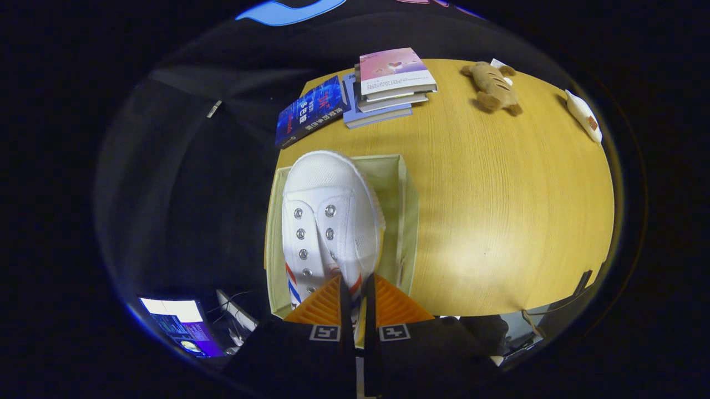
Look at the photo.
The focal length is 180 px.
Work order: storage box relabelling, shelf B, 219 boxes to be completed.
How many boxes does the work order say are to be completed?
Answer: 219 boxes
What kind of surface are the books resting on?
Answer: They are resting on a light wood-grain table.
What distance separates point (402, 148) from the camera (inches)?
Answer: roughly 14.9 inches
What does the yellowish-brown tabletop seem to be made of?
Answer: Wood or wood-grain laminate
What's the distance from my viewpoint to point (265, 103) (inches)?
Answer: roughly 29.9 inches
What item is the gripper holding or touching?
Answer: A white shoe
How far apart, point to point, are the wooden table located at (499, 210) and the open beige fabric storage box located at (404, 221) (inches)?
Answer: roughly 9.5 inches
